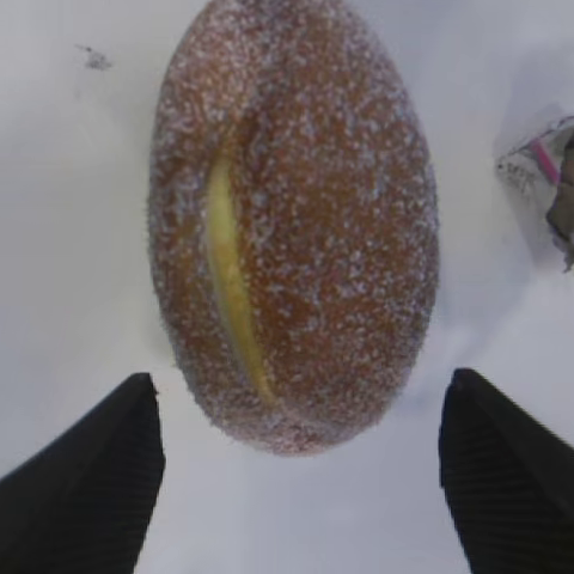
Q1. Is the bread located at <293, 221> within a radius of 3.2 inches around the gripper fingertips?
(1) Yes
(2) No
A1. 1

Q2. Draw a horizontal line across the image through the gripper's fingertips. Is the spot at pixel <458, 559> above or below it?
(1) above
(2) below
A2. 2

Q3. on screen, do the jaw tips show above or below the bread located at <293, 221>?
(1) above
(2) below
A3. 2

